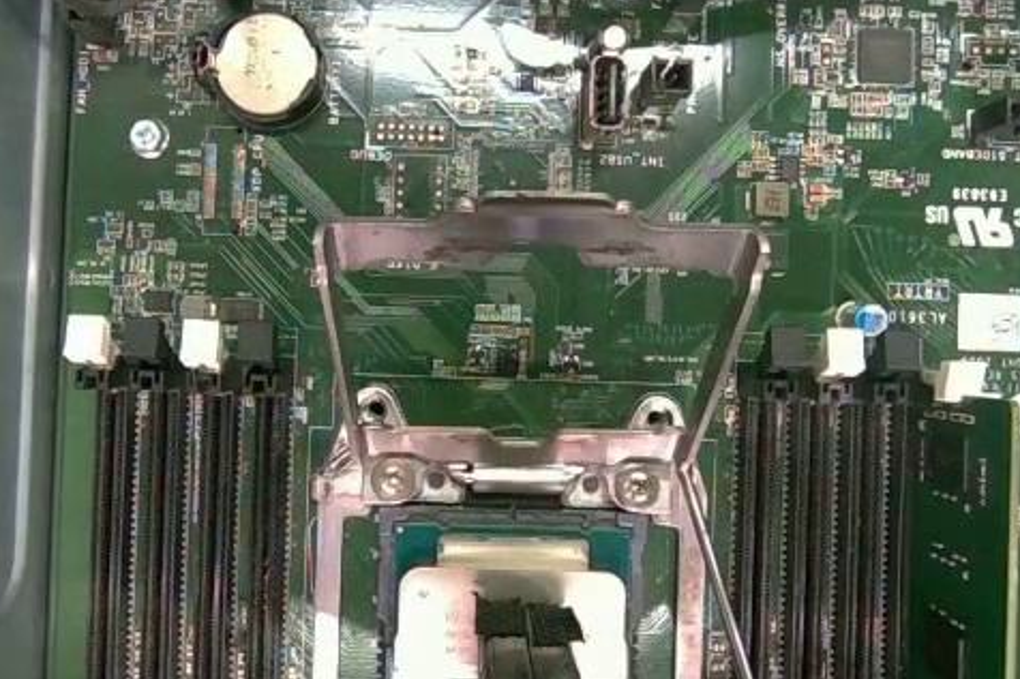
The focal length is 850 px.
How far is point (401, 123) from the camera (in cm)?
17.1
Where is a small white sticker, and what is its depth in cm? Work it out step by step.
Pixel: (988, 315)
Endpoints: (991, 294), (991, 352)
Apparent size = 352 - 294 = 58 px
True size ≈ 1.2 cm
Distance from the camera = focal length · true size / apparent size = 850 · 1.2 / 58 = 17.6 cm
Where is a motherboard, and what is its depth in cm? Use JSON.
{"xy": [688, 288], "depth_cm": 17.0}
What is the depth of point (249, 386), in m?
0.165
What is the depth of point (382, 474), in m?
0.161
